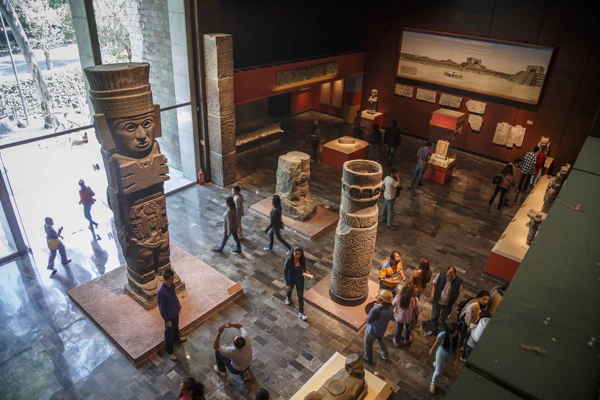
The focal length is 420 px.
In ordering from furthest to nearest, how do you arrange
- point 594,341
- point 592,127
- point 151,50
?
point 151,50, point 592,127, point 594,341

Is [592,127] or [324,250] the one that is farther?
[324,250]

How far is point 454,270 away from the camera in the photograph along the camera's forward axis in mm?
6508

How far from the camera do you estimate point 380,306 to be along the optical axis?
18.9ft

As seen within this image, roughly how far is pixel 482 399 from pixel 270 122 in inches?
599

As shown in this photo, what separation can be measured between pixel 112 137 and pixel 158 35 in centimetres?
547

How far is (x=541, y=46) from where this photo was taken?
12.1 m

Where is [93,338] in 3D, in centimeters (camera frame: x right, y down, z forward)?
(-333, 222, 668)

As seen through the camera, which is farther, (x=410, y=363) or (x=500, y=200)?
(x=500, y=200)

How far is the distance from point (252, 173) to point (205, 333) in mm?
6386

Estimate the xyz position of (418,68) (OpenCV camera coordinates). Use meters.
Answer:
(4.23, -4.69, 14.80)

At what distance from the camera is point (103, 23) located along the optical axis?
344 inches

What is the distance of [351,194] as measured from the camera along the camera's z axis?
6.53 metres

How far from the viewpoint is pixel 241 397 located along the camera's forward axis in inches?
229

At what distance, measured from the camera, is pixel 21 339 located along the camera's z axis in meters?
6.64

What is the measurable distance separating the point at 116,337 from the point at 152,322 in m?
0.56

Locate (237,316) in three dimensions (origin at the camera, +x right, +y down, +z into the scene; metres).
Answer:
(-1.09, 2.01, 7.19)

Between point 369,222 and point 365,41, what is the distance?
11.3 meters

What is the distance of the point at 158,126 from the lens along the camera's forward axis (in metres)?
6.46

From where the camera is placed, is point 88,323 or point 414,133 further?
point 414,133

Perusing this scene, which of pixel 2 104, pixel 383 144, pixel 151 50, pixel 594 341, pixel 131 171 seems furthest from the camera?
pixel 383 144

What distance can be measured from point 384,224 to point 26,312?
24.7 feet

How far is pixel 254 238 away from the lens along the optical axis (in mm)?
9367
